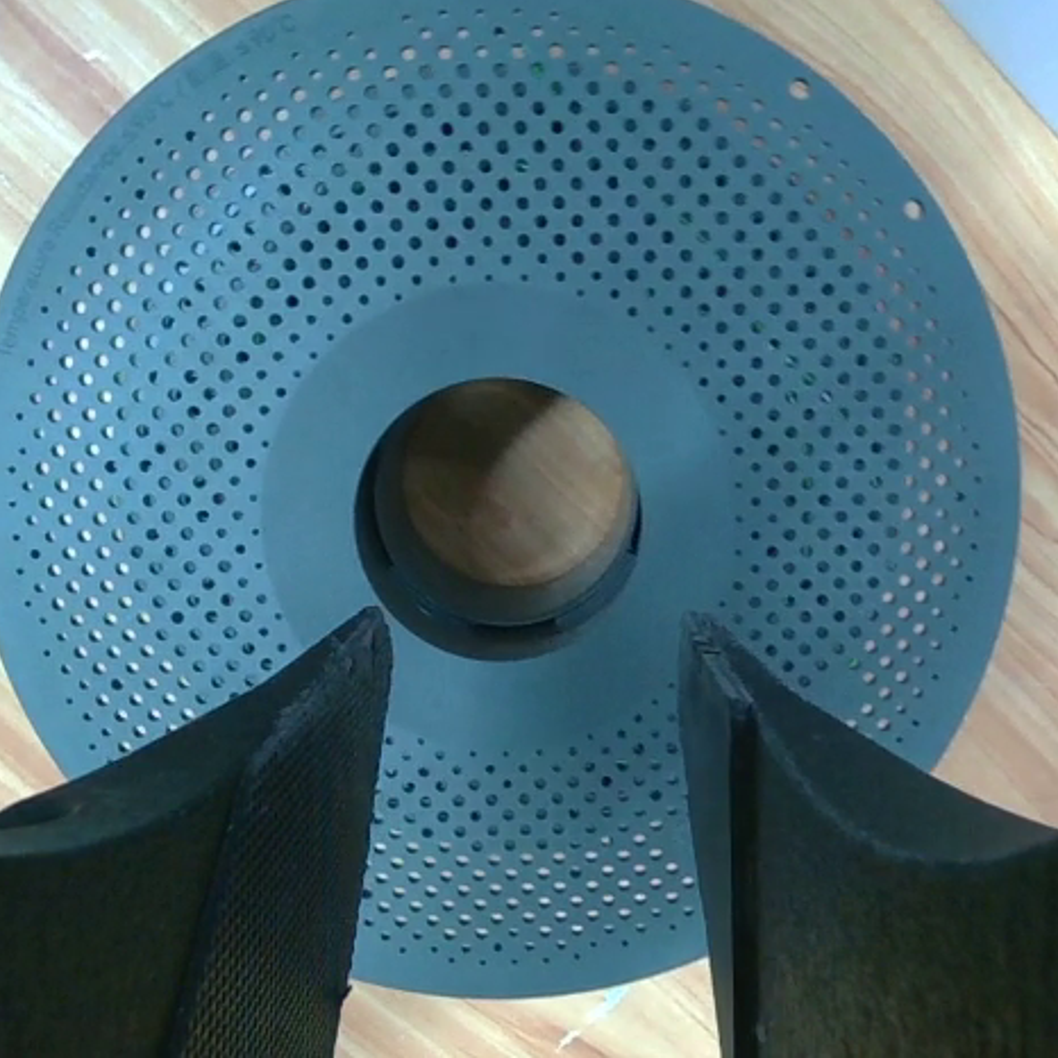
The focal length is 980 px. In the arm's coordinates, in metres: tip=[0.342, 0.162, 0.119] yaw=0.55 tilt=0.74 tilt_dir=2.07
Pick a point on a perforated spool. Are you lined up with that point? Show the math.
Perforated spool: at (475, 173)
Going straight down, the gripper lands at: (539, 529)
Gap right in the image: about -0.011 m
Gap up in the image: about 0.075 m
Image right, in the arm's axes = (cos(yaw), sin(yaw)) = (cos(0.55), sin(0.55)) = (0.853, 0.523)
Image up, in the arm's axes = (-sin(yaw), cos(yaw)) = (-0.523, 0.853)
Move = gap right * image right + gap up * image up = -0.011 * (0.853, 0.523) + 0.075 * (-0.523, 0.853) = (-0.049, 0.058) m
Target = tip + move = (0.342, 0.162) + (-0.049, 0.058) = (0.293, 0.220) m
Distance to move = sqrt((-0.049)^2 + 0.058^2) = 0.076 m
Lined up (within 0.02 m)? 0.076 >= 0.02, so no
